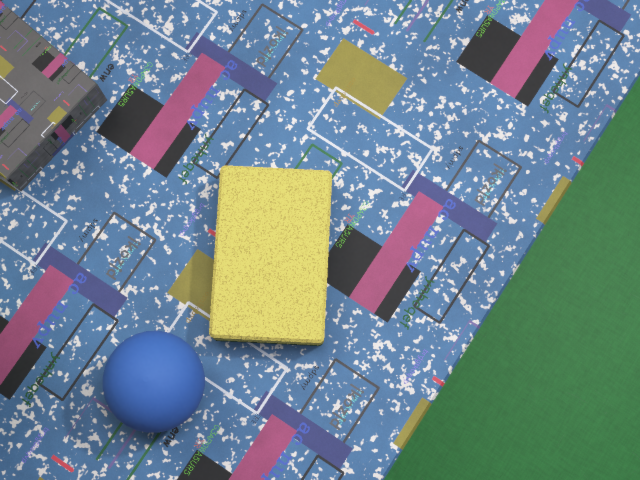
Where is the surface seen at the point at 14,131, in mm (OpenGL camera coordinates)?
(-198, 70, -676)

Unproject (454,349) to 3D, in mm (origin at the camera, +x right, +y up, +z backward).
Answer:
(89, -72, -689)

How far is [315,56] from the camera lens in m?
0.72

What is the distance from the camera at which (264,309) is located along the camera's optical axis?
66.5 cm

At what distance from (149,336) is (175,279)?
0.07 meters

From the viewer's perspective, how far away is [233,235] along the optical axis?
0.67 m

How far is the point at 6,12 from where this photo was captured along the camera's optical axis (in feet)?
2.27

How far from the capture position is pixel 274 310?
2.181 ft

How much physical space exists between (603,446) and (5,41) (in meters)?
1.03

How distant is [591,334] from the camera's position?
1.45 metres

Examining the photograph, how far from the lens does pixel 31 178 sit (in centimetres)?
70.4

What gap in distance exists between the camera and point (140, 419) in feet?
2.06

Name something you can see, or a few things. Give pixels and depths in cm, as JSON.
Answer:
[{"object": "ball", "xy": [153, 381], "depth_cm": 62.2}]

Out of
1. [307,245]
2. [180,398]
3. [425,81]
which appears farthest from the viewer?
[425,81]

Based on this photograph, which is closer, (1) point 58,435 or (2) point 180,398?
(2) point 180,398

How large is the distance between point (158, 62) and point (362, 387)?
263mm

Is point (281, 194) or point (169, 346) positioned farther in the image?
point (281, 194)

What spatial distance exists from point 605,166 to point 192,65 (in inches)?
36.14
